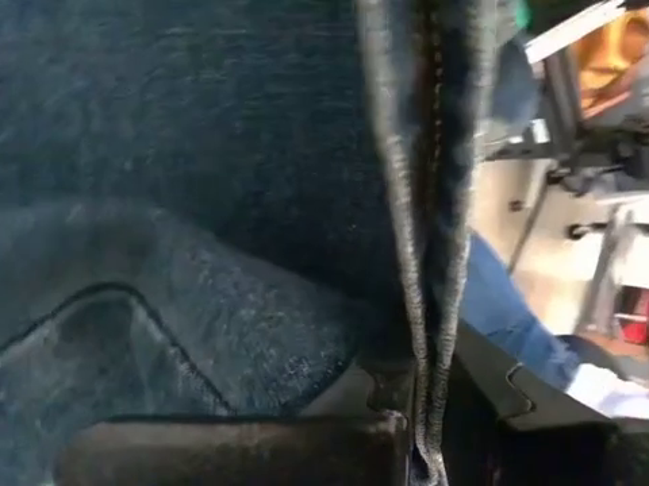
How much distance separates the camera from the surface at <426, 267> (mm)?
89 mm.

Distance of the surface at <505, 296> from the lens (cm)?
72.9 cm.

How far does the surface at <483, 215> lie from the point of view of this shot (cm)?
198.5 cm.

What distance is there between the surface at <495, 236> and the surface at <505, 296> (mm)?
1438 mm.

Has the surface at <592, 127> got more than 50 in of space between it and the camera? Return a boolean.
False

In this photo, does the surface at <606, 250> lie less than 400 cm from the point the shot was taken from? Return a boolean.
True

